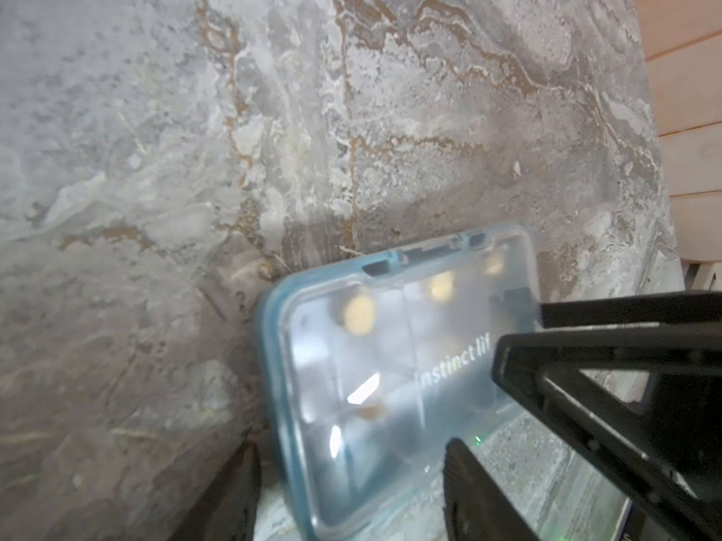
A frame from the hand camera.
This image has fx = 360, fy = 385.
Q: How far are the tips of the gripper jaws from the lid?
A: 2.0 cm
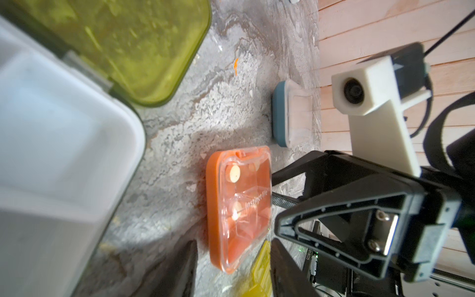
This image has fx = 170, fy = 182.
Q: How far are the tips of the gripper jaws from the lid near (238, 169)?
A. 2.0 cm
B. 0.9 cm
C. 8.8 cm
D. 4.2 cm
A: D
